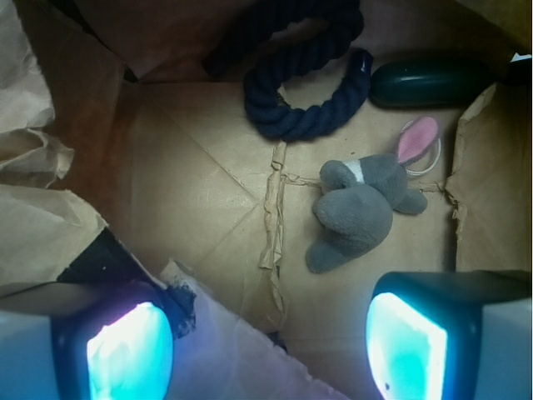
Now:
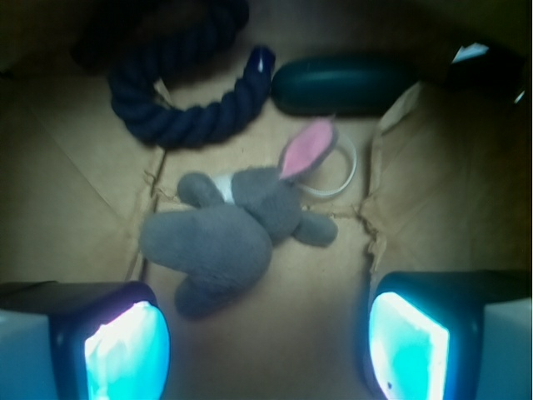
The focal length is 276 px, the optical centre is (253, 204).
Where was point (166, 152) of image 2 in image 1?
[287, 144]
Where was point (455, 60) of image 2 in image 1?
[513, 60]
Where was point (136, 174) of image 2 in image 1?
[264, 163]
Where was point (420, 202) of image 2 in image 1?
[489, 177]
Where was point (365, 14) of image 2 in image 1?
[446, 25]
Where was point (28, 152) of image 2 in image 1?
[168, 147]
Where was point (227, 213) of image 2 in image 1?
[369, 190]
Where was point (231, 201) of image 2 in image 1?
[362, 181]
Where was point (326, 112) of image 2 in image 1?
[414, 106]
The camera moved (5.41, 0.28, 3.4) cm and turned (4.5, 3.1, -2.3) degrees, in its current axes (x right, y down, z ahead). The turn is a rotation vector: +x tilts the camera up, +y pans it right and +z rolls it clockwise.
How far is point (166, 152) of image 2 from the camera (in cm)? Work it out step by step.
Same point in image 1: (287, 144)
Lens distortion: small
Corrected for the turn = (287, 144) rotated by (-4.5, -3.1, 2.3) degrees = (273, 168)
Shift in x = 273 - 166 = 107 px
Pixels from centre = 273 - 253 = 20 px
Depth = (focal length * move right - pixels from centre * move ahead) / shift = (276 * 5.41 - 20 * 3.4) / 107 = (1493.16 - 68) / 107 = 1425.16 / 107 = 13.3 cm
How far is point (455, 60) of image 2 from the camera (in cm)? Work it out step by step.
Same point in image 1: (513, 60)
Lens distortion: too large to triangulate
Estimated depth: about 12.9 cm
